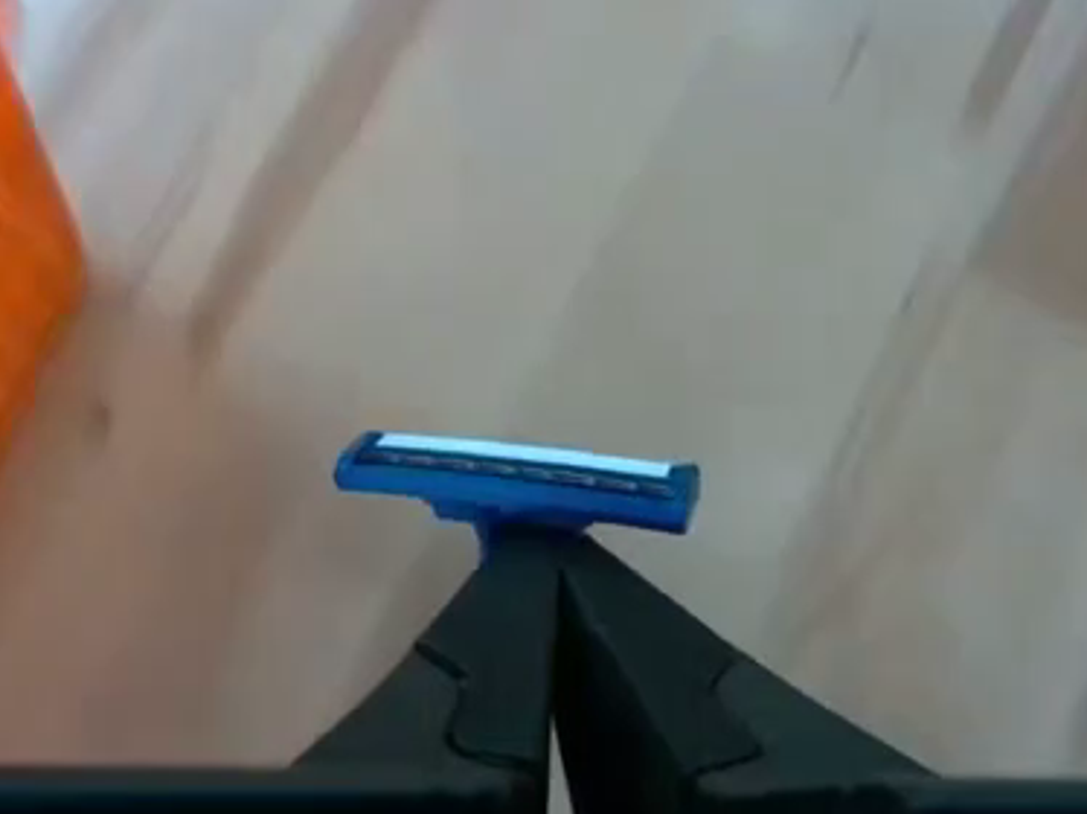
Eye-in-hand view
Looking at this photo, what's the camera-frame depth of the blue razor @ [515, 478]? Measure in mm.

The camera is 99 mm from the blue razor @ [515, 478].

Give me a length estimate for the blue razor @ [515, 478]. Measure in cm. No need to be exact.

Looks like 4 cm.

